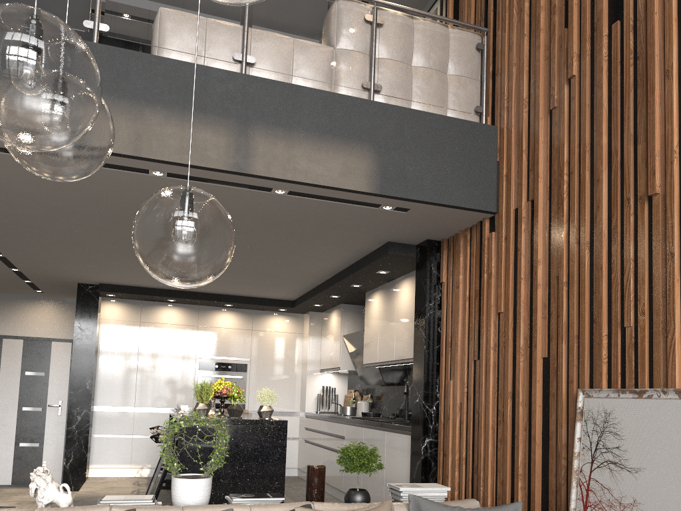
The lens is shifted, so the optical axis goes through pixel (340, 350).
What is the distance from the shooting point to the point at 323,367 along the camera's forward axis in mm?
7915

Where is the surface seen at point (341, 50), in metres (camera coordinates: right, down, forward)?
(0.01, -1.92, 3.73)

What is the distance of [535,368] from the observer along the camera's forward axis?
11.1 feet

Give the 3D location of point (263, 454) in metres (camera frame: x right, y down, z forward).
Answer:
(-0.65, 0.87, 4.91)

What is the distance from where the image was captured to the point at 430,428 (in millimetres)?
4531

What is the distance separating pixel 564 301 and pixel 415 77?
1.84 meters

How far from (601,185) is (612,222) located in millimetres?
213

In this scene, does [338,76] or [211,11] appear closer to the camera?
[211,11]

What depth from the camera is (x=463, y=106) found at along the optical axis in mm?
3993

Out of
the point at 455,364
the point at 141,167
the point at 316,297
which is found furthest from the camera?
the point at 316,297

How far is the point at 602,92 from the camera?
3020 mm

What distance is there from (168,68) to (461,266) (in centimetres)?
235

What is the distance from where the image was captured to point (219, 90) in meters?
3.39

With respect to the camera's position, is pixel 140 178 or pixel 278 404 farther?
pixel 278 404

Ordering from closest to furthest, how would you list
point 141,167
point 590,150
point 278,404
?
point 590,150 < point 141,167 < point 278,404

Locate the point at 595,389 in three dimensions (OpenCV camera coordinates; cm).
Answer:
(128, 20, 291)

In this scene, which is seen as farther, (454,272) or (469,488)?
(454,272)

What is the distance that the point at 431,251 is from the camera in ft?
15.2

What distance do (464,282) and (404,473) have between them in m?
1.65

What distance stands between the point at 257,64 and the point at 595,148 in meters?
2.03

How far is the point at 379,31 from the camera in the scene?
3.83m

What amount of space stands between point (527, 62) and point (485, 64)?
1.37 feet

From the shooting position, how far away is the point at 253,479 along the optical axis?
16.0ft
